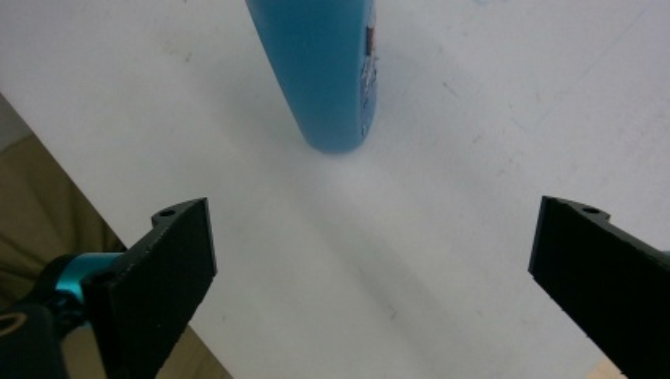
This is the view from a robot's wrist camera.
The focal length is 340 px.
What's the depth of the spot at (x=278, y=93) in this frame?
I'd estimate 248 mm.
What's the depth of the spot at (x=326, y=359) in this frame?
I'd estimate 211 mm.
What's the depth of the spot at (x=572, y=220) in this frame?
I'd estimate 82 mm.
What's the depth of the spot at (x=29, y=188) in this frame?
I'd estimate 375 mm.
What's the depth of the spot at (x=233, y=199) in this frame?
I'd estimate 235 mm.
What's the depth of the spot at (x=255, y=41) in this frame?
I'd estimate 257 mm.
